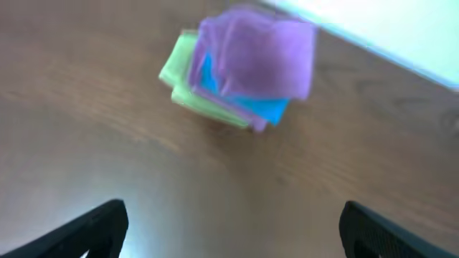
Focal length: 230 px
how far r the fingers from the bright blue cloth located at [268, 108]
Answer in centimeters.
Roughly 27.0 cm.
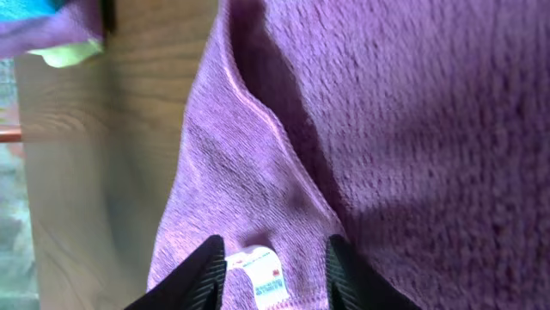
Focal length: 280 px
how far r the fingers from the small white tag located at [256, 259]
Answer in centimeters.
Roughly 2.7 cm.
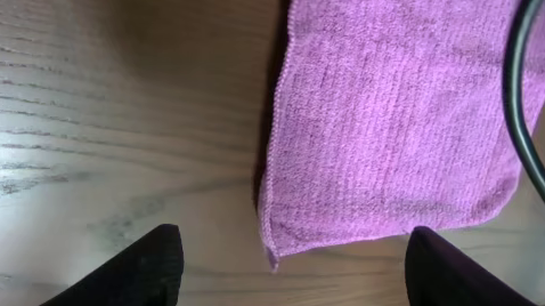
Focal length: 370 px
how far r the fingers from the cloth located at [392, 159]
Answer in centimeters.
Roughly 20.0 cm.
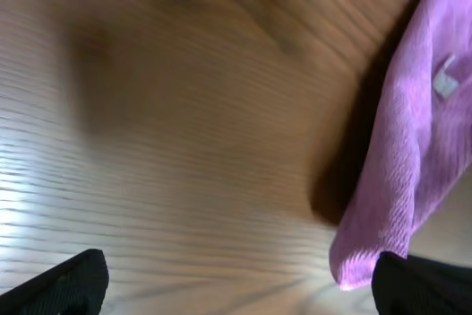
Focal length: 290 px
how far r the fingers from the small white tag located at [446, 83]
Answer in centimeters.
Roughly 29.5 cm.
